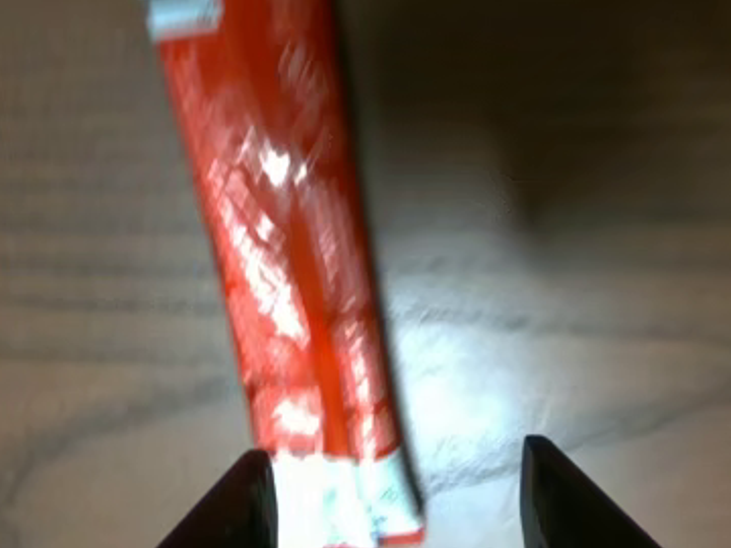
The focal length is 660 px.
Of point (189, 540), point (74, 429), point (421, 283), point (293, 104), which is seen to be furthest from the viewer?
point (74, 429)

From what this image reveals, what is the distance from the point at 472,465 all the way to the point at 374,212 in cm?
5.9

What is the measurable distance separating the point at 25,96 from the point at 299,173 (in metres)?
0.056

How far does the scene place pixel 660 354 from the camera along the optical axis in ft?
0.409

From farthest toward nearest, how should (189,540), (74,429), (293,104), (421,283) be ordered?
1. (74,429)
2. (421,283)
3. (293,104)
4. (189,540)

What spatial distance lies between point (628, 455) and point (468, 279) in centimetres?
5.1

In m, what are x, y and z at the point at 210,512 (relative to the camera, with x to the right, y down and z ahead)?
(-0.017, 0.027, 0.075)

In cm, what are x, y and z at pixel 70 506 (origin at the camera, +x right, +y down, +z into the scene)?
(-7.0, 5.5, 15.8)

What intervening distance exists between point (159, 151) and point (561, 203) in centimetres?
7.4

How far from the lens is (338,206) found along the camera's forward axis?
11.2cm

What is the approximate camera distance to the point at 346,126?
0.368ft

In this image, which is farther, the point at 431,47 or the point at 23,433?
the point at 23,433

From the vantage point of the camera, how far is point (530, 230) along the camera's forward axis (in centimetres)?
11.9

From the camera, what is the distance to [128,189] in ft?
0.413

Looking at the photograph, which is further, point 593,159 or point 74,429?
point 74,429

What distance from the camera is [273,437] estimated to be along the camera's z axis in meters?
0.127

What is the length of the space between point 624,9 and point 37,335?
5.10 inches

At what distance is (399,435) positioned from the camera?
0.448 feet

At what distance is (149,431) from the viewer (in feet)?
0.482

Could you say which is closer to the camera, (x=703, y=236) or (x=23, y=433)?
(x=703, y=236)

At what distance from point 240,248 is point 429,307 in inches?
1.49

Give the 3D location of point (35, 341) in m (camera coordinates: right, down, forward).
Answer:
(-0.070, 0.014, 0.142)

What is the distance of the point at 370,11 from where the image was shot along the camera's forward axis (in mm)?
108
